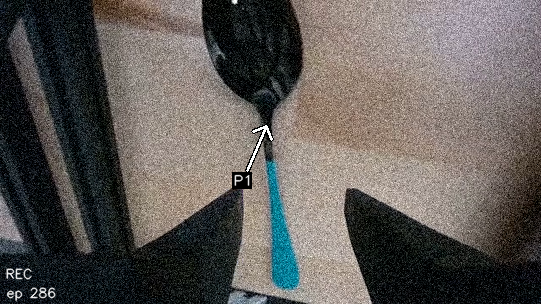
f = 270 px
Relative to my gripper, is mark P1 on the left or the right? left
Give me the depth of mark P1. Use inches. 5.7
